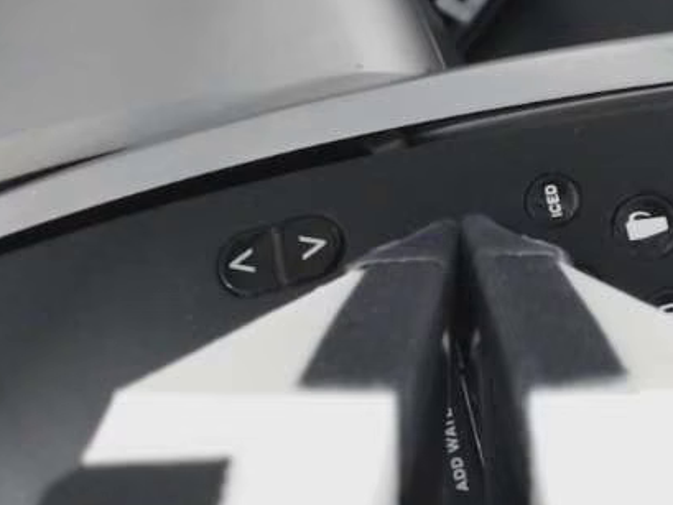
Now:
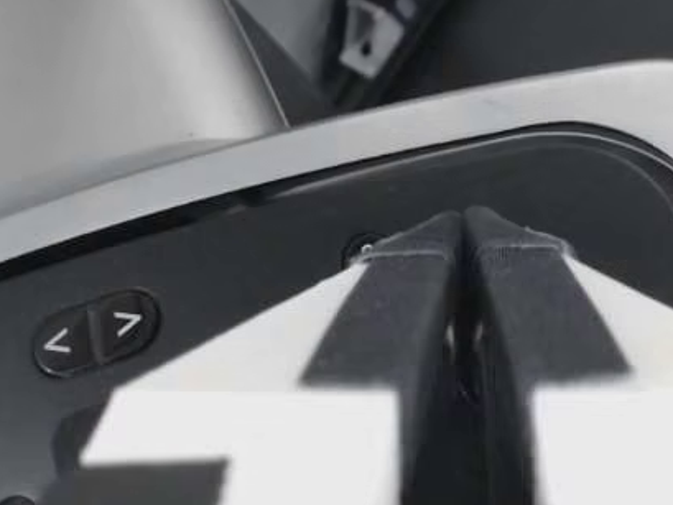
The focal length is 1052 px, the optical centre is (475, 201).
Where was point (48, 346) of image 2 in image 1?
[233, 265]
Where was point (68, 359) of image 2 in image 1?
[252, 279]
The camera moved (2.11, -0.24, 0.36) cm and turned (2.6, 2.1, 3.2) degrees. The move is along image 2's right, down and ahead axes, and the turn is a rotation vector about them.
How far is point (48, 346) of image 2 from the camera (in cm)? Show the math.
In image 1: (233, 265)
Lens distortion: small
With the camera's turn undone = (233, 265) rotated by (-2.6, -2.1, -3.2) degrees = (196, 329)
Shift in x = 196 - 48 = 148 px
Pixels from centre = 196 - 475 = -279 px
Depth = (focal length · move right - pixels from centre · move ahead) / shift = (1052 · 2.11 - (-279) · 0.36) / 148 = (2219.72 - (-100.44)) / 148 = 2320.16 / 148 = 15.7 cm
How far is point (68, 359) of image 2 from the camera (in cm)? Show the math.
In image 1: (252, 279)
Lens distortion: small
With the camera's turn undone = (252, 279) rotated by (-2.6, -2.1, -3.2) degrees = (216, 342)
Shift in x = 216 - 68 = 148 px
Pixels from centre = 216 - 475 = -259 px
Depth = (focal length · move right - pixels from centre · move ahead) / shift = (1052 · 2.11 - (-259) · 0.36) / 148 = (2219.72 - (-93.24)) / 148 = 2312.96 / 148 = 15.6 cm
